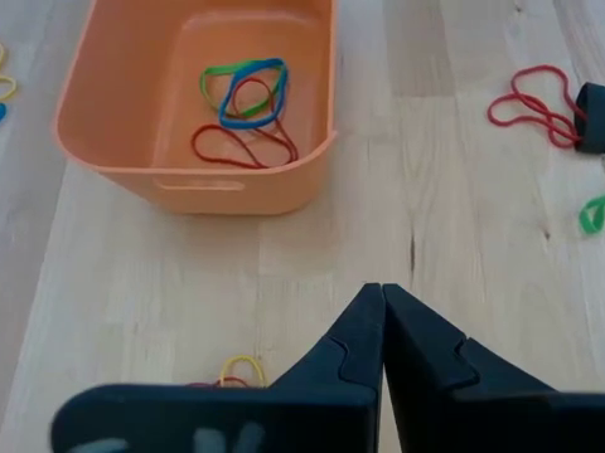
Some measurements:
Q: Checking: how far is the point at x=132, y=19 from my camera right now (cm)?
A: 27.5
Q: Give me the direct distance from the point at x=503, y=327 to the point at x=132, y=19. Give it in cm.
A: 30.4
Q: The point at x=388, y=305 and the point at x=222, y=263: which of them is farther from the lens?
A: point at x=222, y=263
